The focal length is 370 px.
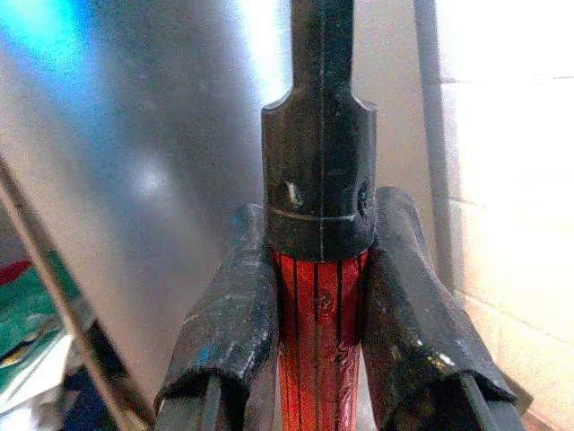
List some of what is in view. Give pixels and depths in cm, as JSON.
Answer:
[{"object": "red black-capped dustpan handle", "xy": [318, 313], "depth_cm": 7.5}]

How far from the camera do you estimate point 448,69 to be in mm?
630

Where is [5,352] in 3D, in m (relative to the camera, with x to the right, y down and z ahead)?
(-0.478, 0.227, 0.612)

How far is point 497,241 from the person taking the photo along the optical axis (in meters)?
0.683

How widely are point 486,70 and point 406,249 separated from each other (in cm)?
63.7

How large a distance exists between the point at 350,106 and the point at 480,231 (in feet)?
2.434

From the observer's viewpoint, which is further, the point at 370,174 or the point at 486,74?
the point at 486,74

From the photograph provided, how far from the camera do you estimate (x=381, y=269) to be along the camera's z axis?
69mm

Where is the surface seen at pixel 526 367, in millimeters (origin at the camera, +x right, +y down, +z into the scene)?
(484, 306, 738)

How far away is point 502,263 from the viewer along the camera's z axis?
0.692 m

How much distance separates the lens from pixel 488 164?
0.638 meters

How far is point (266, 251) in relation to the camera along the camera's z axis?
0.249 ft

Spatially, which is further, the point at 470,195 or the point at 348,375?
the point at 470,195

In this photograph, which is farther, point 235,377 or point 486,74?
point 486,74

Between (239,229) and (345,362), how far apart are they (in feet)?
0.128

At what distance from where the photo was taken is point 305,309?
7.5 centimetres

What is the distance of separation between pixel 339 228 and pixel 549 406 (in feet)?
3.011

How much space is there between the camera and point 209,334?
5.8 cm
